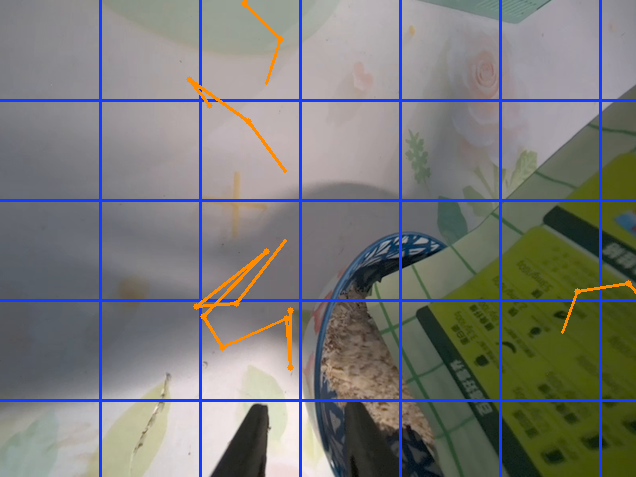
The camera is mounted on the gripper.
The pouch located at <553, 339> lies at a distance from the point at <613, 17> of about forty-seven centimetres.
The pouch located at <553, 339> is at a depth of nine centimetres.
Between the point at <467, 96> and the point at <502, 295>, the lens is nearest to the point at <502, 295>.
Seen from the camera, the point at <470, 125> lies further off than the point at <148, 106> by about eleven centimetres.
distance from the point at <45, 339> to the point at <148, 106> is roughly eleven centimetres
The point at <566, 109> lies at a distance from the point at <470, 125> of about sixteen centimetres.
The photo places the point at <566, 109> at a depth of thirty-one centimetres.
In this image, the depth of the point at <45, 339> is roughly ten centimetres.
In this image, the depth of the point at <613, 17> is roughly thirty-six centimetres.
